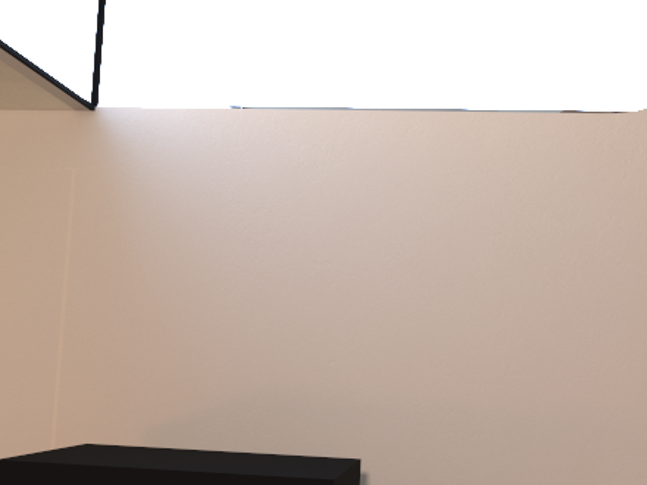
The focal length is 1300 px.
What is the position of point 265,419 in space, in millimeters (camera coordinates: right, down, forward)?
(-196, 595, 4377)

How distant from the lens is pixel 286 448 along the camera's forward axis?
436cm

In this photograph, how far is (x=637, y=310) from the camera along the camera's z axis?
14.0 ft

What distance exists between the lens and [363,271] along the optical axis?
4.39 meters

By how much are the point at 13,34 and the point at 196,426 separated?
4.74 ft

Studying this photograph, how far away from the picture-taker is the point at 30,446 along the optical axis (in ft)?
14.6

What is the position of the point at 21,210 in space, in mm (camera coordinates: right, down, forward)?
(-1066, -111, 4551)

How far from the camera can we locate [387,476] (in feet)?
14.2

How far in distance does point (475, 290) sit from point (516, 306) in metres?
0.14

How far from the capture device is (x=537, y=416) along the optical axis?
14.0ft

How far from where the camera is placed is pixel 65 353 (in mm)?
4474

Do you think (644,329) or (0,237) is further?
(0,237)

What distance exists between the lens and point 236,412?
439 centimetres

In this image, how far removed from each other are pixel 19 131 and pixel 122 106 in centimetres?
38

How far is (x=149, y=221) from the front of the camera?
4.50m

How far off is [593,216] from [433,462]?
38.0 inches

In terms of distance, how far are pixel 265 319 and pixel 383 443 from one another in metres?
0.57

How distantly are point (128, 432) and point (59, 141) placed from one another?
105cm

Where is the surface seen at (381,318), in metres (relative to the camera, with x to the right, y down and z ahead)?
(0.19, 0.25, 4.37)
